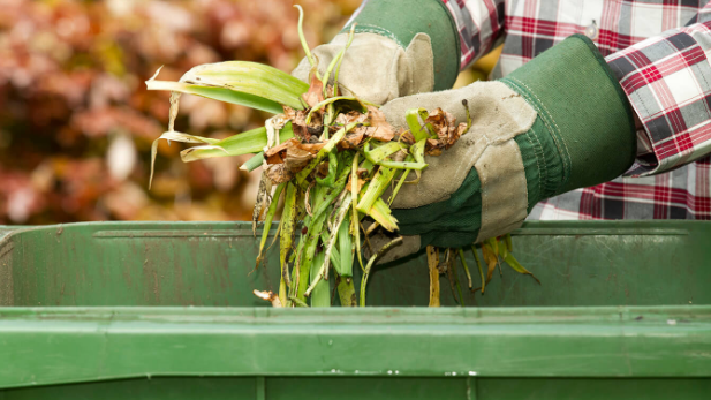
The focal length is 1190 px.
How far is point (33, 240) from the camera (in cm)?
99.6
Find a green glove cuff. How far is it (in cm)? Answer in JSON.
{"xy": [573, 120], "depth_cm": 88.6}
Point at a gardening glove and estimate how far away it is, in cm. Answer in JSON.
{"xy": [514, 149], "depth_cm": 86.4}
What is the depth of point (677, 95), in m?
0.917
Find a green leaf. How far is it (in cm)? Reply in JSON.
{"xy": [239, 85], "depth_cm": 88.0}
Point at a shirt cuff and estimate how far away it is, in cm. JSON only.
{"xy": [673, 102], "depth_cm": 91.4}
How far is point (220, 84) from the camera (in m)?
0.874
